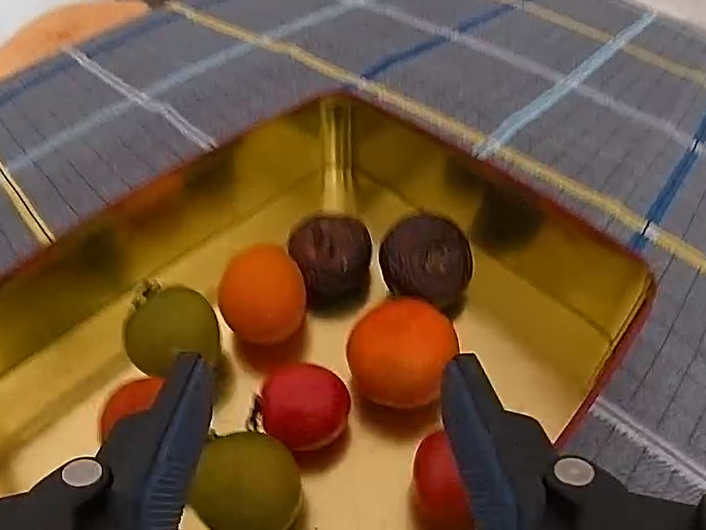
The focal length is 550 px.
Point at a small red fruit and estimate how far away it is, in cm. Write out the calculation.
Position in the image: (305, 407)
Endpoints: (269, 376), (340, 436)
Span in the image = √((340 − 269)² + (436 − 376)²) = 93 px
True span ≈ 3.1 cm
Distance from the camera = focal length × true span ÷ span in the image = 550 × 3.1 ÷ 93 = 18.3 cm
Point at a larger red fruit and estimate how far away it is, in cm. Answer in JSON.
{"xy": [439, 483], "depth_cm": 15.3}
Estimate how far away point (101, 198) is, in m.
0.287
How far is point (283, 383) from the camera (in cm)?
17.6
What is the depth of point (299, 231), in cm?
23.1
